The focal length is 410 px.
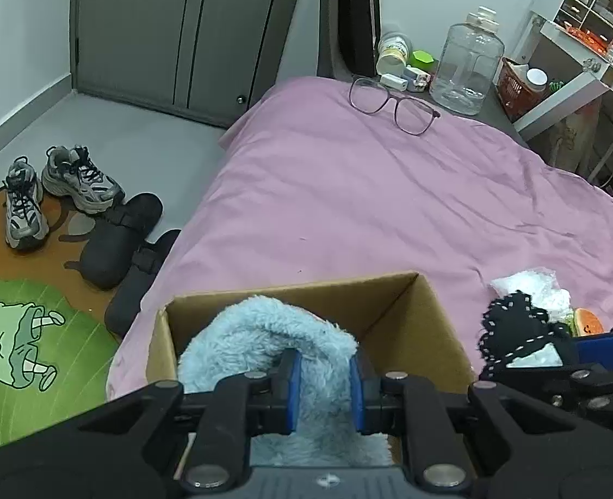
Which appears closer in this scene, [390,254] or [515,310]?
[515,310]

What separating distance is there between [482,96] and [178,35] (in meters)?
0.92

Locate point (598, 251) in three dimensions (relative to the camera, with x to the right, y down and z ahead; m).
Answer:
(0.439, 0.000, 0.497)

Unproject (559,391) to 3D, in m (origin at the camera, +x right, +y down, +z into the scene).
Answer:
(0.090, 0.051, 0.118)

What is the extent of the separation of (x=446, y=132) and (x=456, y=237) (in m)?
0.23

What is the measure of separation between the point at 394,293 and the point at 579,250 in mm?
394

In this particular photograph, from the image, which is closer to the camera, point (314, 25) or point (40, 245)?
point (40, 245)

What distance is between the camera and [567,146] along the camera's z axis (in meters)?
0.91

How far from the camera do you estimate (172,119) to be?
1.28m

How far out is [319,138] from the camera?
1.584 ft

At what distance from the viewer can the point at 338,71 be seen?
0.71m

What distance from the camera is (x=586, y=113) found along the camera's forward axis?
84.6 centimetres

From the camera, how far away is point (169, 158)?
3.771 ft

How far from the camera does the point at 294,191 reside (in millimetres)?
413

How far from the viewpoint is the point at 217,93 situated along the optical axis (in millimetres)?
1232

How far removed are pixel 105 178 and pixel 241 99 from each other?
0.53 metres

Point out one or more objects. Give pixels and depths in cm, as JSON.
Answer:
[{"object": "plush", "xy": [271, 339], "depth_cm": 14.7}, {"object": "box", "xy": [407, 311], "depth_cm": 25.4}]
